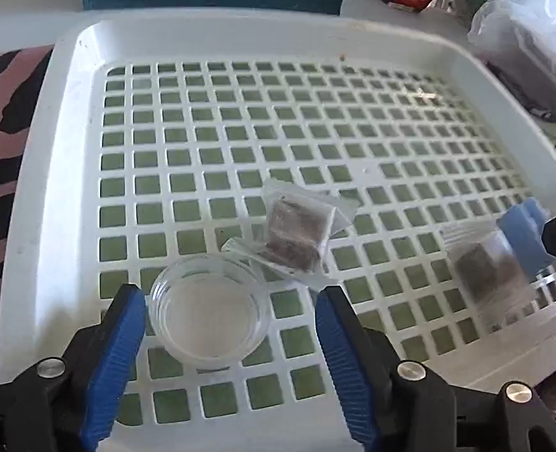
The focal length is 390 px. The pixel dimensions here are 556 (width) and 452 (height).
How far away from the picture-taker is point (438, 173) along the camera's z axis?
0.213 metres

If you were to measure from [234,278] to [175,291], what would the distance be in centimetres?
2.3

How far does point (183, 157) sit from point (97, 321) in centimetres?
8.8

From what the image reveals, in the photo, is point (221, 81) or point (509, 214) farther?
point (221, 81)

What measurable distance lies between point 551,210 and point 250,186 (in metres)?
0.208

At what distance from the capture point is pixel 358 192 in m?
0.190

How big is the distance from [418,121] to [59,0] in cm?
32.8

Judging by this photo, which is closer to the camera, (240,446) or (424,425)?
(424,425)

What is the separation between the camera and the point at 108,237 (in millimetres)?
145

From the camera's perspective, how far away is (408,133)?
23.0cm

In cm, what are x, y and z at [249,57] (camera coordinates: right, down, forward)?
(-1.7, -11.0, 23.9)

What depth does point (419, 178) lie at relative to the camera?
20.6 cm

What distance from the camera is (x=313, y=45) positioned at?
25.1cm

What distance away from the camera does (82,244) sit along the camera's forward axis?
0.456 ft

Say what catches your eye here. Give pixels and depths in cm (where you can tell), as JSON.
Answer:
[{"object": "white tray", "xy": [49, 211], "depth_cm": 12.0}, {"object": "clear glass dish", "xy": [208, 314]}]

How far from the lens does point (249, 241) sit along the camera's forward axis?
153mm

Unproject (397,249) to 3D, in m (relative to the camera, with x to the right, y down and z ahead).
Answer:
(0.055, 0.011, 0.174)

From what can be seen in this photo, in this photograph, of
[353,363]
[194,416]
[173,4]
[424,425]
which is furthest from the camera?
[173,4]
